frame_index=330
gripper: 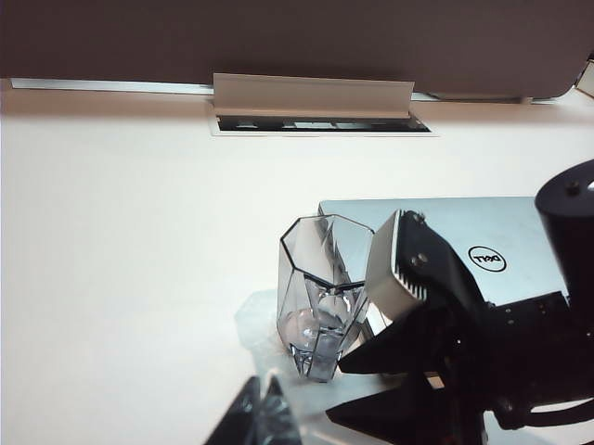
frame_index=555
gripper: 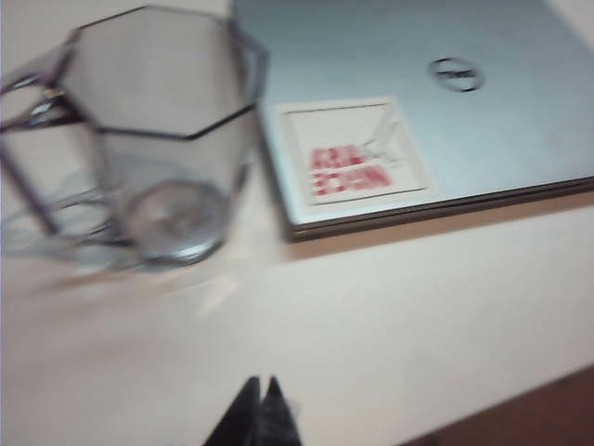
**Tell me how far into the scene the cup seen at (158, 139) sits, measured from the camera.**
Approx. 14.7 cm

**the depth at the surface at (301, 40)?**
Approx. 32.6 cm

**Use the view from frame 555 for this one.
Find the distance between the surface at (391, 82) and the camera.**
Approx. 31.5 cm

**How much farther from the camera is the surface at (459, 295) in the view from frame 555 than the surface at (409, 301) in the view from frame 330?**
3.7 cm

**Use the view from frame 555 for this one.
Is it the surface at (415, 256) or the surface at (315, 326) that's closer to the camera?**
The surface at (315, 326)

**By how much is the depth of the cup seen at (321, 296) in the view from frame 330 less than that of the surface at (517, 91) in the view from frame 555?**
5.3 cm

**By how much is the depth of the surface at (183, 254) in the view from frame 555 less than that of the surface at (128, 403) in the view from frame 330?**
7.2 cm

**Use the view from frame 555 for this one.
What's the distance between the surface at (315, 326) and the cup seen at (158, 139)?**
Approx. 12.6 cm

